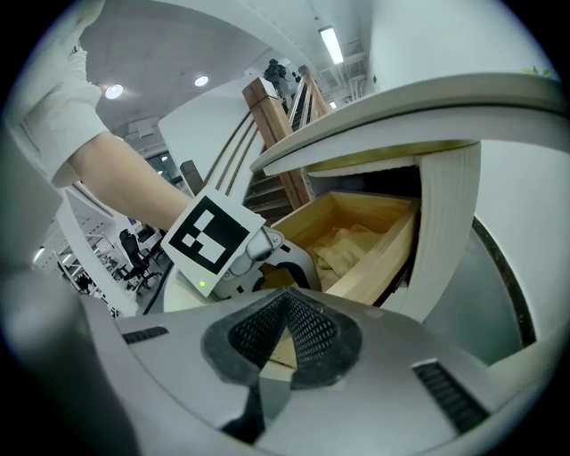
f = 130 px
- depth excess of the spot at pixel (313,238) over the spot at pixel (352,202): 5 cm
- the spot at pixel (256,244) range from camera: 13 cm
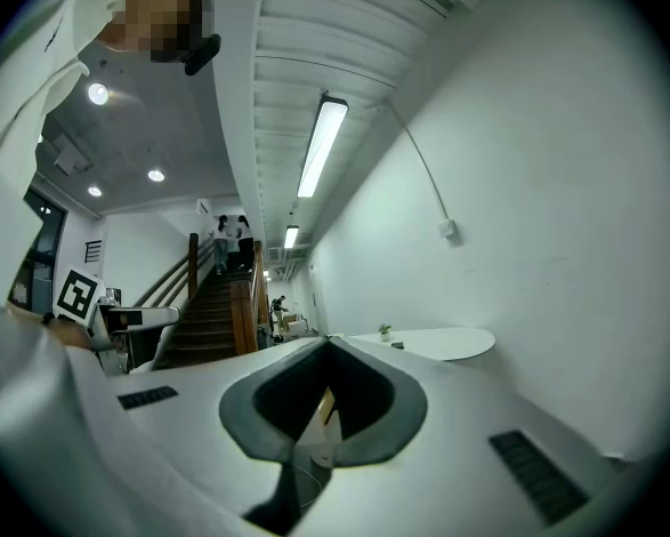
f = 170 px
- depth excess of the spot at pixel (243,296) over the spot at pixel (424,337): 41 cm
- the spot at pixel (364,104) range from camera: 114 cm
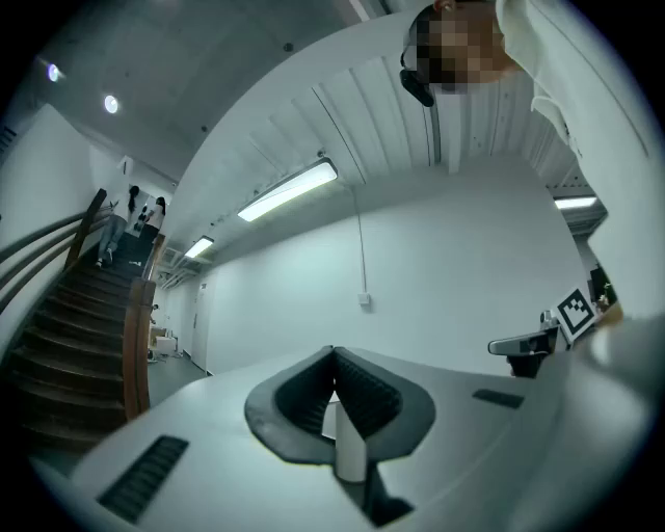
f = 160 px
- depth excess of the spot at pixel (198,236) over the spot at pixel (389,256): 137 cm
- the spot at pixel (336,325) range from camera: 134 cm
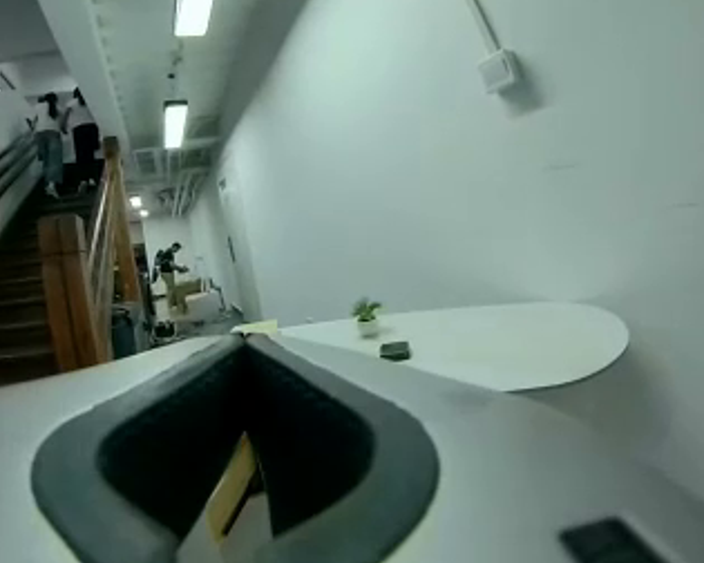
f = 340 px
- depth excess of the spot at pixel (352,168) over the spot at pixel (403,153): 31 cm
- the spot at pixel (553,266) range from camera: 90 cm
